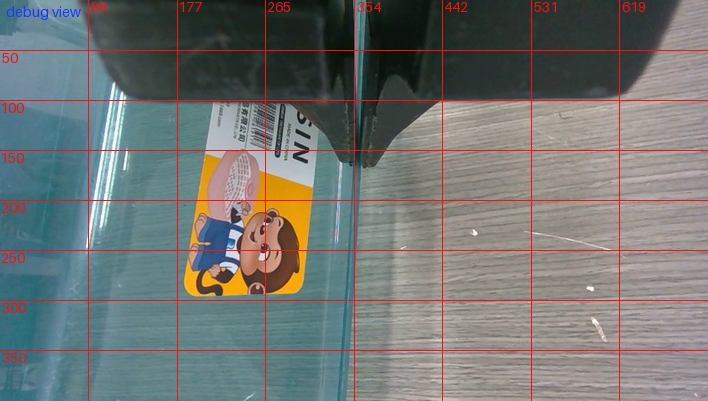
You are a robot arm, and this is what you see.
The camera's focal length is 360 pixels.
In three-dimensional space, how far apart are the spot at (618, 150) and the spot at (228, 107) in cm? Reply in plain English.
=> I get 17.7 cm.
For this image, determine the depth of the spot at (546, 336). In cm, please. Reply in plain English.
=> It's about 16.5 cm away.
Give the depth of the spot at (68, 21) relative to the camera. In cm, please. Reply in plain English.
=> That's 25.5 cm.
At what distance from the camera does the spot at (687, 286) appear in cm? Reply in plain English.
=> It's roughly 15.3 cm from the lens.
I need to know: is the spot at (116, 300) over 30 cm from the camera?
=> Nope.
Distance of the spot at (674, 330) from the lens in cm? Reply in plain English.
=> It's about 15.2 cm away.
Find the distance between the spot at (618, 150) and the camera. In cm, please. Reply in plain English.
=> Estimated at 16.8 cm.
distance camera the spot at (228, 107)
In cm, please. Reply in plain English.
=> Approximately 14.4 cm.
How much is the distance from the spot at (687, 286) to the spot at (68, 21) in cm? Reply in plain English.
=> Best guess: 39.7 cm.
